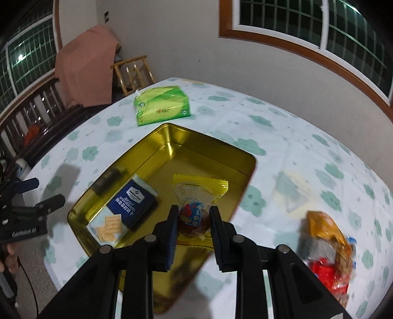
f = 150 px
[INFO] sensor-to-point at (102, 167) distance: 26.5 cm.
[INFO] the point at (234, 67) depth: 92.8 cm.
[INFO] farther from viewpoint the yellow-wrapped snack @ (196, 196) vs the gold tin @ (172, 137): The gold tin.
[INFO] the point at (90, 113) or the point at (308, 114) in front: The point at (308, 114).
